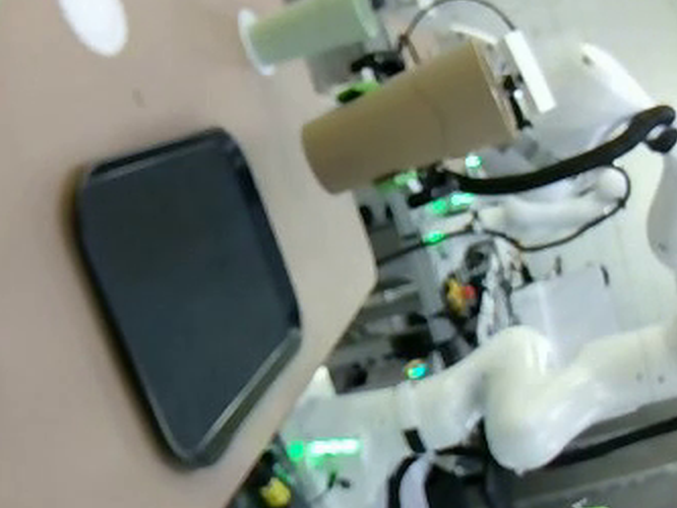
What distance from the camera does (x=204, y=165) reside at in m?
0.736

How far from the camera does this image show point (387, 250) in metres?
2.451

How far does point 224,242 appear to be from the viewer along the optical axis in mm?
737

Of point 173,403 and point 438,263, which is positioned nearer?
point 173,403

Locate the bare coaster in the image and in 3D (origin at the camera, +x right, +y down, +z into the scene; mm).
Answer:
[90, 3], at (-221, -229, 616)

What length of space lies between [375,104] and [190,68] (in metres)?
0.285

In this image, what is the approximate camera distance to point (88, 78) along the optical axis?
0.587m

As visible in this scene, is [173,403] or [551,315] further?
[551,315]

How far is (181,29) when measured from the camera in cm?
78.0

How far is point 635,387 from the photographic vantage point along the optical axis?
94.0 cm

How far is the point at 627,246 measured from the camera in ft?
15.241

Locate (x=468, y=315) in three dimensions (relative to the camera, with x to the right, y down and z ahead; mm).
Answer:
(447, 210, 2500)

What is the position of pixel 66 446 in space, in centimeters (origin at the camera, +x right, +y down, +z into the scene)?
(-17.7, 12.5, 44.7)

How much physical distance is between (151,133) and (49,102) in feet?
0.470

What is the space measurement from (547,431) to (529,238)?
1.488 meters

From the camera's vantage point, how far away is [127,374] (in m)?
0.533

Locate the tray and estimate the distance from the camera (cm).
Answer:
[188, 291], 64.5 cm

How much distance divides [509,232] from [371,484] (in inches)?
57.40

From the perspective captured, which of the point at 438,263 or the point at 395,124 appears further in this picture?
the point at 438,263
